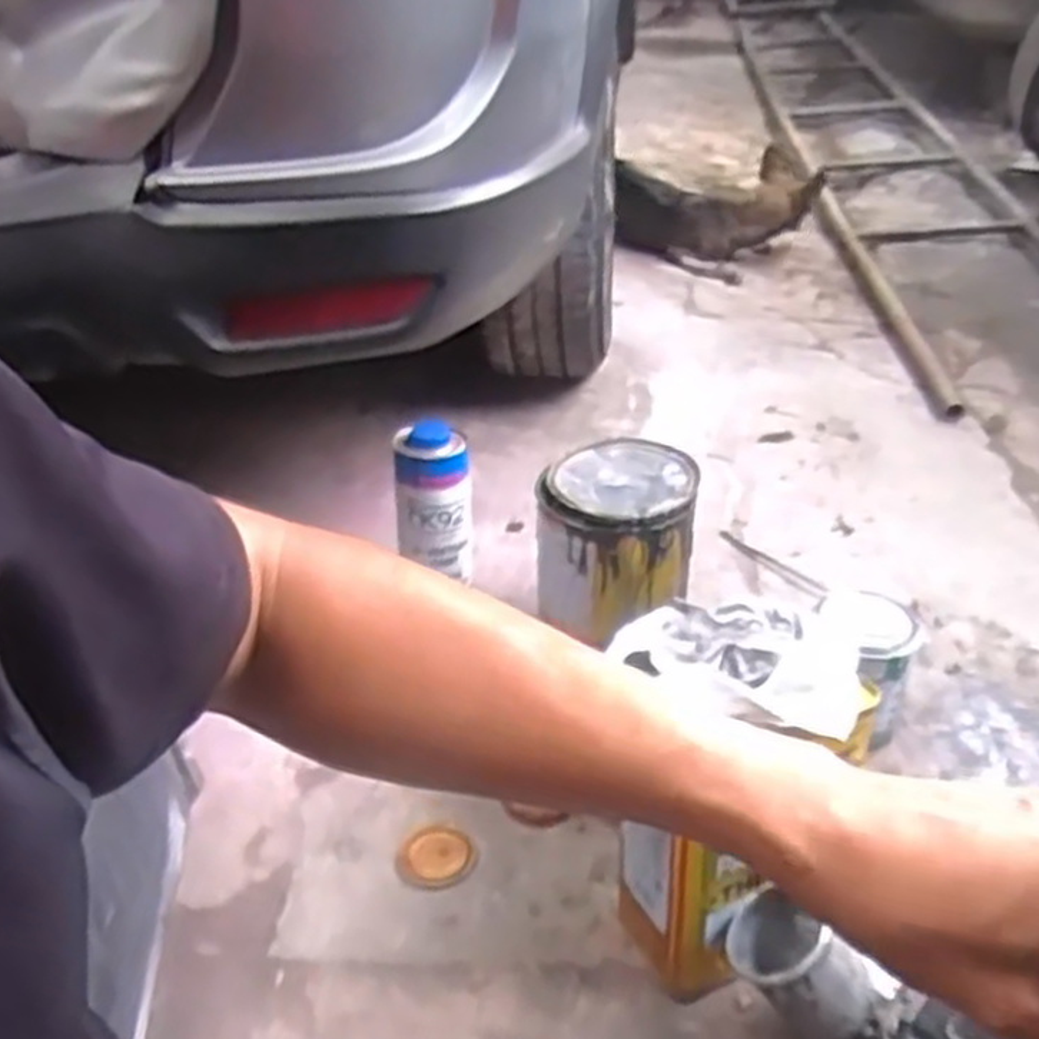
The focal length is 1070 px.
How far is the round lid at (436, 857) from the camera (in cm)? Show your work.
Opposite edges: (395, 857), (476, 857)
Actual span: about 7.3 cm
Span in the image = 476 - 395 = 81 px
Distance from the camera = focal length * actual span / span in the image = 1070 * 7.3 / 81 = 96.4 cm
